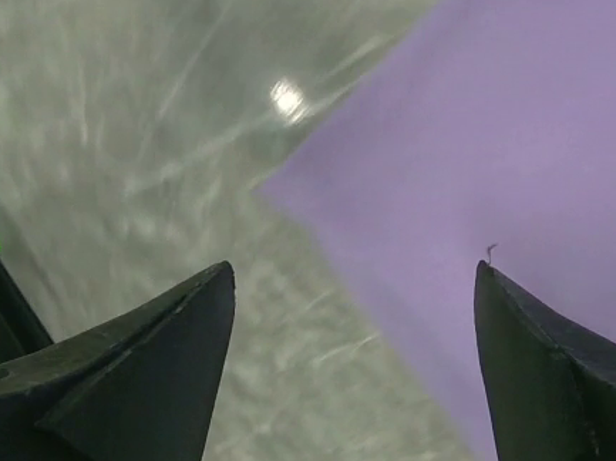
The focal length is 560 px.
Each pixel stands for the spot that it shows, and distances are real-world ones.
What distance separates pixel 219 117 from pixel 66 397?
0.263 meters

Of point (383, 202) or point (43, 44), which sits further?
point (43, 44)

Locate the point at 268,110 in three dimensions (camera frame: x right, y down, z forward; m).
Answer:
(-0.021, -0.066, 0.309)

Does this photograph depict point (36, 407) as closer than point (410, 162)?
Yes

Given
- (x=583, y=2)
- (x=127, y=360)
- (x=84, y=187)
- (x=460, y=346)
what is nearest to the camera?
(x=127, y=360)

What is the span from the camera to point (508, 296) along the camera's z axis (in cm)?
11.4

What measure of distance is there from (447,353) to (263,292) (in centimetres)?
10.8

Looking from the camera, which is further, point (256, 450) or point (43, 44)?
point (43, 44)

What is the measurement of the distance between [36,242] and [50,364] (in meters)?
0.341

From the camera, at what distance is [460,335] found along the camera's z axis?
276 mm

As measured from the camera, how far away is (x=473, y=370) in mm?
275

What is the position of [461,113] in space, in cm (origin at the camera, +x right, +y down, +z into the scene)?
(7.4, -5.7, 26.3)

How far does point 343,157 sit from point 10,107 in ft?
0.800

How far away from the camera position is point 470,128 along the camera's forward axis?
26.2 centimetres

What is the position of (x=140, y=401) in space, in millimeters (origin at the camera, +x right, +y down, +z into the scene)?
(-27, 28, 96)

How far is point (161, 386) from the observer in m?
0.104

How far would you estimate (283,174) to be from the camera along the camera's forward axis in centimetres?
30.9

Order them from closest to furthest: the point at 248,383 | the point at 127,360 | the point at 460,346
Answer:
1. the point at 127,360
2. the point at 460,346
3. the point at 248,383

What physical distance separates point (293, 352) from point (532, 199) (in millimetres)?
154

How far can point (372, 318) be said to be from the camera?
295 mm

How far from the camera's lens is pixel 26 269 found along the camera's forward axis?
40.4cm

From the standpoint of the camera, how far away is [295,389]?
321mm

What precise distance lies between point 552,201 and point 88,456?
0.740 ft
